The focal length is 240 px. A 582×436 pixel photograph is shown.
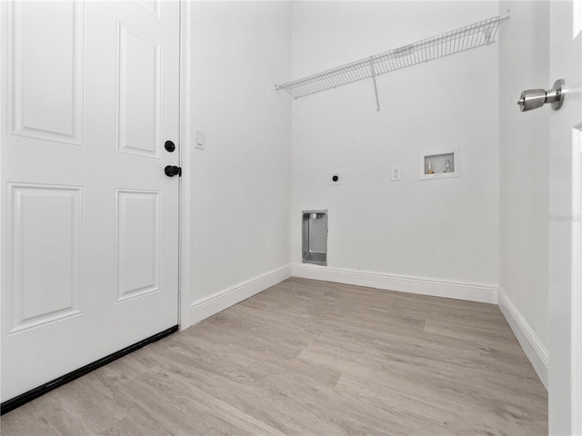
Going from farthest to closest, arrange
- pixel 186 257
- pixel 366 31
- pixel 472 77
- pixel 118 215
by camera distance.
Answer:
pixel 366 31, pixel 472 77, pixel 186 257, pixel 118 215

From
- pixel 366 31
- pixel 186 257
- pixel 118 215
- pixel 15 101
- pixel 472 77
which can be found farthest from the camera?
pixel 366 31

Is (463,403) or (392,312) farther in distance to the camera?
(392,312)

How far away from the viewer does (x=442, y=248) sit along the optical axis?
5.87 feet

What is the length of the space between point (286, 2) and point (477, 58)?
5.86 ft

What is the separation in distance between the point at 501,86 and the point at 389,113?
0.69 meters

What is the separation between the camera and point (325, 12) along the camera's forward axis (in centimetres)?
223

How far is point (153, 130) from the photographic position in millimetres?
1202

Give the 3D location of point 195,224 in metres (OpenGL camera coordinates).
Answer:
(-0.55, -0.04, -1.40)

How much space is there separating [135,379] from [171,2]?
5.86 ft

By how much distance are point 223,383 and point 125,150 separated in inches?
42.0

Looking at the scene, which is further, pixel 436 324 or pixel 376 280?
pixel 376 280

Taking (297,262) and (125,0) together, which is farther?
(297,262)

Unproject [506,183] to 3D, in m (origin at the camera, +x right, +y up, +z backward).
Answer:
(1.29, 0.20, -1.44)

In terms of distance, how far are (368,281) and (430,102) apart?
1.47m

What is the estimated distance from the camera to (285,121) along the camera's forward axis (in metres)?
2.29

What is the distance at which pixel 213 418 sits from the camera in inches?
29.9

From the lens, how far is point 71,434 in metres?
0.71

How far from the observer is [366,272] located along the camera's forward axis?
205cm

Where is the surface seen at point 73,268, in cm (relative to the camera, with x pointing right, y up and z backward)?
(-83, -19, -93)

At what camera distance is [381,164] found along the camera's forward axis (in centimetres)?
199

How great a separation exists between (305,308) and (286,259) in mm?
772

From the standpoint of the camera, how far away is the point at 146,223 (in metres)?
1.18
